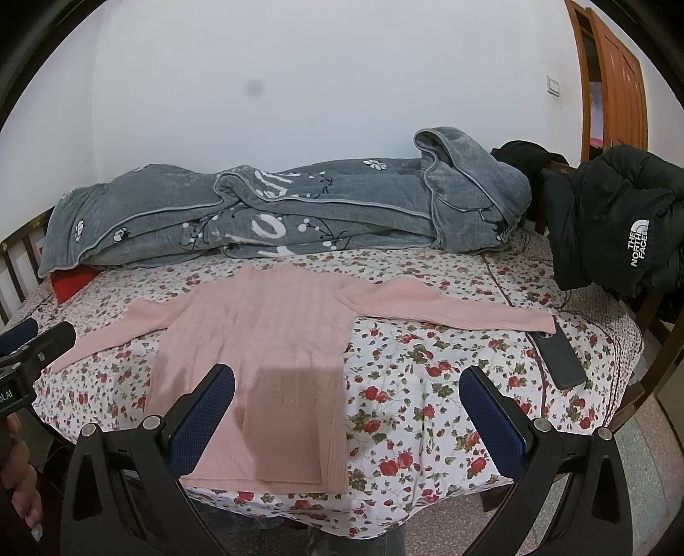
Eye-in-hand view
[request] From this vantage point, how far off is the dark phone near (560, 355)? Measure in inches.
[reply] 13.0 inches
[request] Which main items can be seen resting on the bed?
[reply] Pink sweater, grey blanket, dark phone, red cushion-like item
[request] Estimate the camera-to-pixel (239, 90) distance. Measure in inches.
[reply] 27.9 inches
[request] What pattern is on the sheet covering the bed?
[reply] The sheet has a pattern of red flowers and leaves on a white background.
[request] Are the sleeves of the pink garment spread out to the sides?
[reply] Yes, both sleeves are stretched out to the sides.
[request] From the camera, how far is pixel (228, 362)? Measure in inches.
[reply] 14.0 inches
